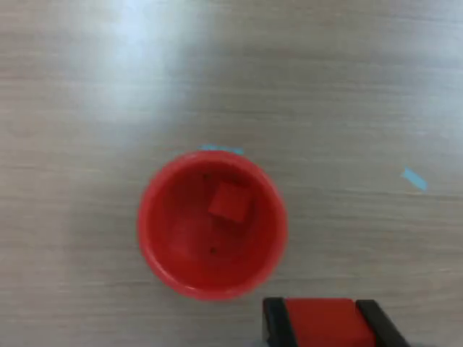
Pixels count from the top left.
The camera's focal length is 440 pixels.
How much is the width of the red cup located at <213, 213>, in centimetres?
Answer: about 9.2 cm
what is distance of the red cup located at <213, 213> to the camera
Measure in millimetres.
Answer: about 319 mm
